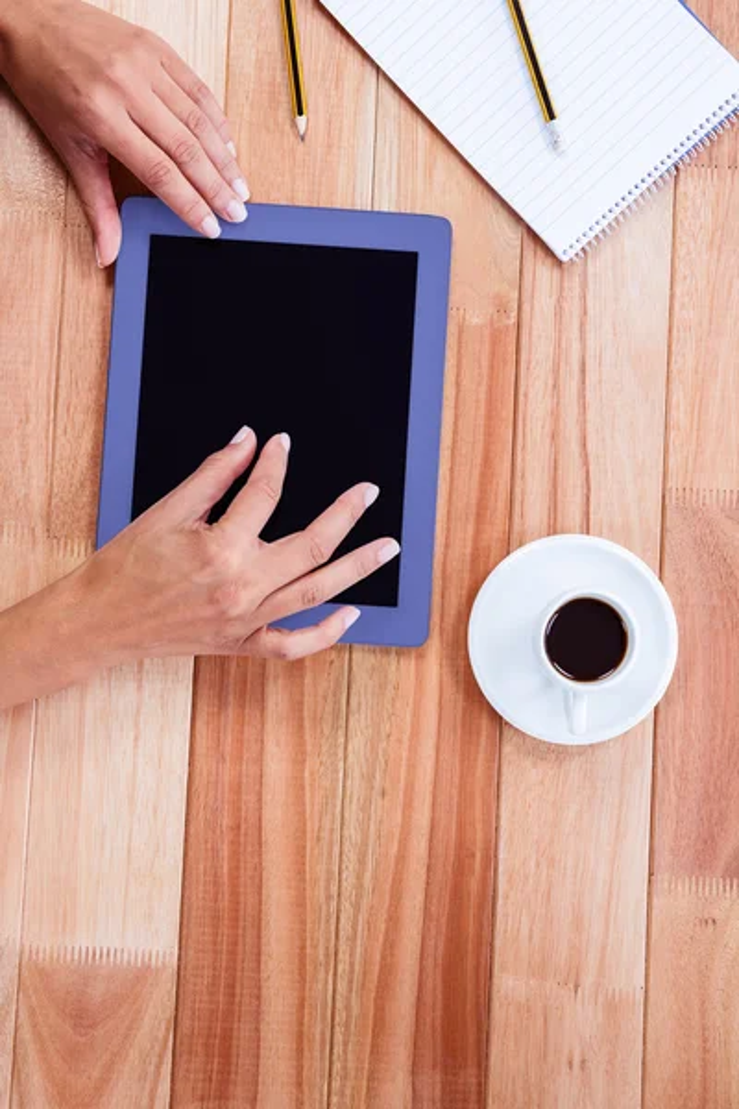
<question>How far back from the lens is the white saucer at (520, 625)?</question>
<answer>Close to 98.5 cm.</answer>
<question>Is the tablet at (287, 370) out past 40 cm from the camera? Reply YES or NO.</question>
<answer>YES.</answer>
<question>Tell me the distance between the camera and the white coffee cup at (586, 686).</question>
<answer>94.9 cm, roughly.</answer>
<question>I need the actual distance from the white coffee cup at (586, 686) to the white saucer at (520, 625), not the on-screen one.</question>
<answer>About 5.8 cm apart.</answer>
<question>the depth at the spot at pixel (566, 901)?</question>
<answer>100.3 cm from the camera.</answer>
